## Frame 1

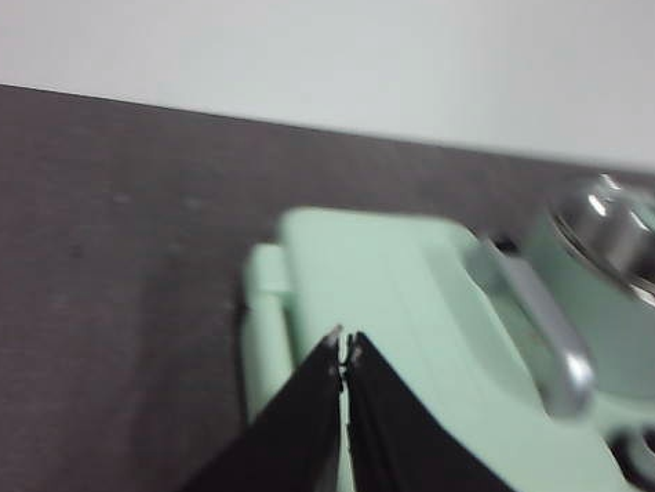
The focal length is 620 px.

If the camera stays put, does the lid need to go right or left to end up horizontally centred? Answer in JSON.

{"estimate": "left"}

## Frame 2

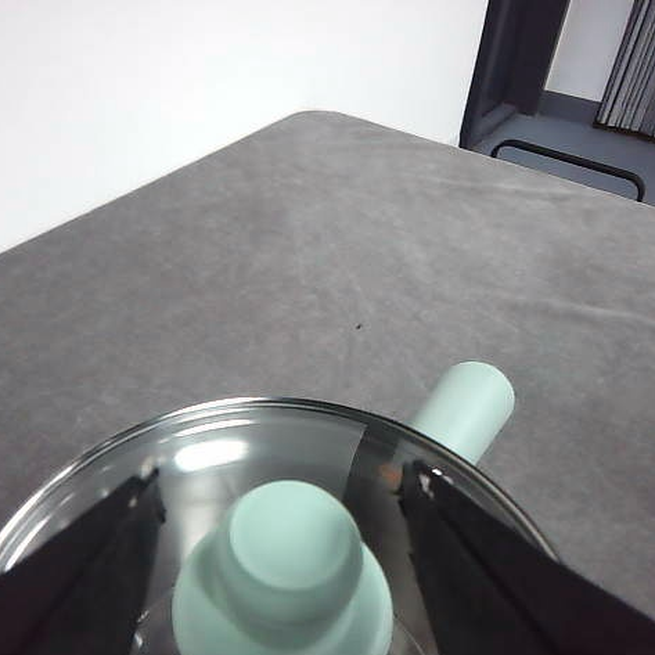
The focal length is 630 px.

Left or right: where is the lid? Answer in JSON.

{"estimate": "left"}

